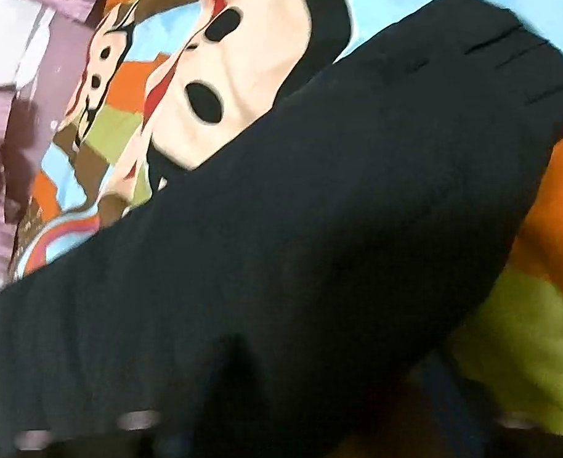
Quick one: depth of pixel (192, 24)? 41.9 cm
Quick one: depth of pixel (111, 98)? 62.2 cm
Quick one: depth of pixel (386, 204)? 12.5 cm
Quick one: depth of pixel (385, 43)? 15.9 cm
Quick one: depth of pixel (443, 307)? 12.4 cm
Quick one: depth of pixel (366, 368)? 11.8 cm
